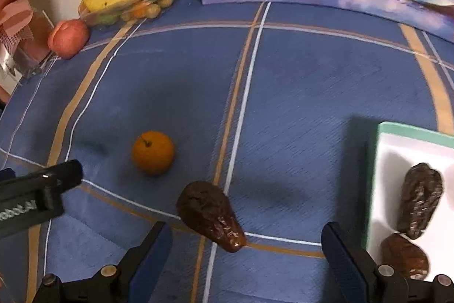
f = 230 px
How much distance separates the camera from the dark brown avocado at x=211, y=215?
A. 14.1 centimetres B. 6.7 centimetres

A.

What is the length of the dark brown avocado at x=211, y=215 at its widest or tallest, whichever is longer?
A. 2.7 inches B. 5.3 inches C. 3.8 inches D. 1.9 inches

D.

